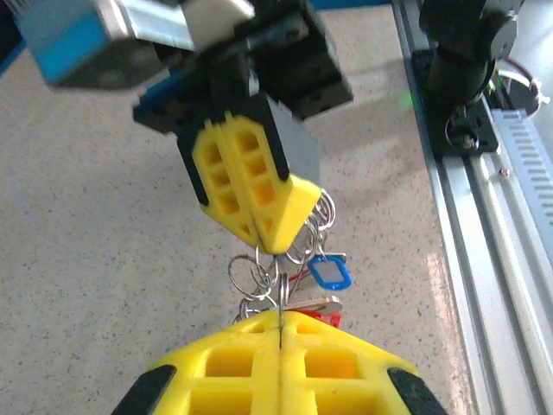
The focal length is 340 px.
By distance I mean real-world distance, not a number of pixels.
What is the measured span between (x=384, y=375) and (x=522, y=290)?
0.31m

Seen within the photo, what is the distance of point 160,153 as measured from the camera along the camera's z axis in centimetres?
44.5

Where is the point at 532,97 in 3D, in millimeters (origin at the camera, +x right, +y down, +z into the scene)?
(318, -136, 413)

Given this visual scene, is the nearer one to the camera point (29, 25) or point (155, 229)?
point (29, 25)

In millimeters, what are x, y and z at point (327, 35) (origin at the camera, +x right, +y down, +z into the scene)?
(24, -81, 157)

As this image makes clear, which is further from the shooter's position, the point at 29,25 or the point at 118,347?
the point at 118,347

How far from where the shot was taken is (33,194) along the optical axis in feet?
1.42

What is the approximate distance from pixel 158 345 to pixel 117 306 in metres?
0.06

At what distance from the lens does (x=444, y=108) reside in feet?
1.34

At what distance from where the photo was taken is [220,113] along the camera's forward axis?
0.491 ft

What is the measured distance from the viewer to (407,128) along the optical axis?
416 millimetres

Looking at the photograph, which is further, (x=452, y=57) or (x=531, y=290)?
(x=452, y=57)

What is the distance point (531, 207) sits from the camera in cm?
33.5

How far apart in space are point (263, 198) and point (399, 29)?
0.51m

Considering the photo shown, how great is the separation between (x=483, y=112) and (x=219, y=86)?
1.238 ft

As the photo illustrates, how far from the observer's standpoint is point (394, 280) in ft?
1.03

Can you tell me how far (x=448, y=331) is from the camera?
0.928 feet

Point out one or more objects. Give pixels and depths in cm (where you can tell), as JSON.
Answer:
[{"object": "blue-headed key", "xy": [330, 272]}, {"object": "aluminium rail", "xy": [485, 225], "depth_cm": 33.1}]
